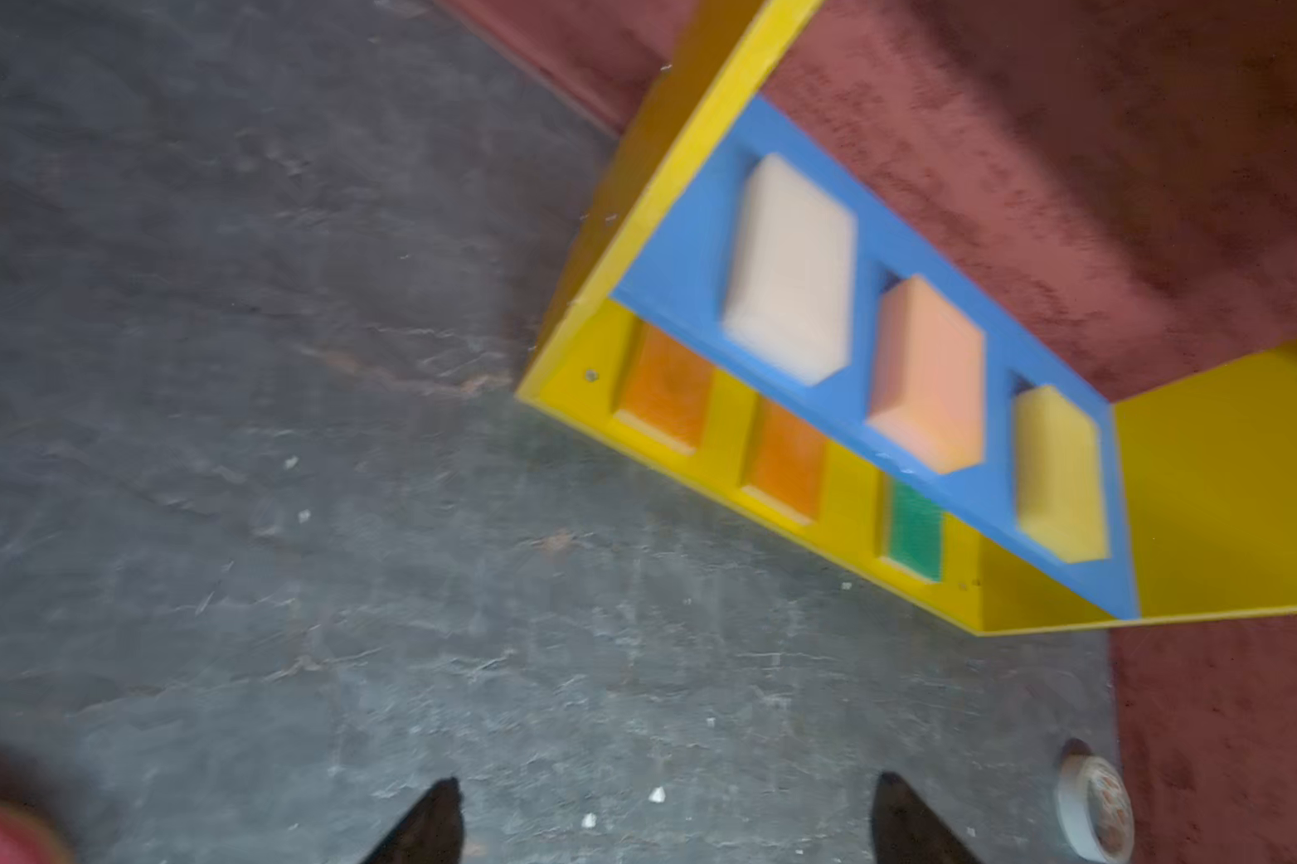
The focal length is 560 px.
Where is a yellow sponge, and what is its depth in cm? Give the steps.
Pixel: (1056, 468)
Endpoints: (1050, 387), (1065, 561)
Size in pixels = sqrt((1065 - 1050)^2 + (561 - 387)^2) = 175 px
Real size ≈ 12.2 cm
Depth = focal length * real size / size in pixels = 560 * 12.2 / 175 = 39.0 cm
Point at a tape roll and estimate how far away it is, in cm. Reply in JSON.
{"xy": [1090, 793], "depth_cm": 59.2}
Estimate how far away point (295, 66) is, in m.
0.371
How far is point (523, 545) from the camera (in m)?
0.364
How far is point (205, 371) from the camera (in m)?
0.301
